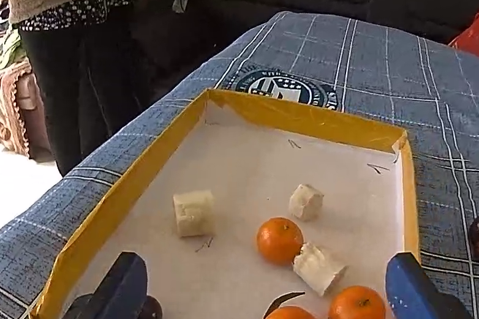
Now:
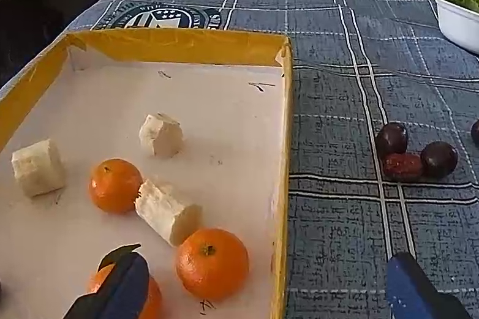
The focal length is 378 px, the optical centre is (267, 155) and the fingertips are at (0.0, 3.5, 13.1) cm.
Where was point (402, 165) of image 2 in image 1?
out of view
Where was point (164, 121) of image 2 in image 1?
[313, 192]
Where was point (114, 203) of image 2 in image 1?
[279, 256]
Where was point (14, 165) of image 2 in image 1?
[177, 207]
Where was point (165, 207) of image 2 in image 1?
[326, 266]
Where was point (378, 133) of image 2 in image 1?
[471, 222]
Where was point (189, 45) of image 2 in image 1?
[321, 122]
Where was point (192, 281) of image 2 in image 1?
out of view
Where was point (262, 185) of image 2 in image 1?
[386, 254]
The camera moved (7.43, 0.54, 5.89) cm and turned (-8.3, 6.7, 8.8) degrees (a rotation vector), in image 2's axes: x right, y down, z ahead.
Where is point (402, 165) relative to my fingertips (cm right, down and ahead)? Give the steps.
Match in image 1: out of view, so can't triangulate
Depth ~ 25.4 cm
Right of the camera ~ 9.5 cm
Down from the camera ~ 0.7 cm
Offset = (right, down, depth) - fingertips = (9.5, 0.7, 25.4) - (0.0, 3.5, 13.1) = (9.5, -2.8, 12.3) cm
Would closing now pinch that exact spot? no
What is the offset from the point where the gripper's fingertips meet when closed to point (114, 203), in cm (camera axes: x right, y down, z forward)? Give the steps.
Match in image 1: (279, 256)
Lens distortion: too large to triangulate
Depth ~ 21.5 cm
Right of the camera ~ -9.3 cm
Down from the camera ~ 2.9 cm
Offset = (right, down, depth) - fingertips = (-9.3, 2.9, 21.5) - (0.0, 3.5, 13.1) = (-9.3, -0.6, 8.4) cm
Would closing now pinch that exact spot? no
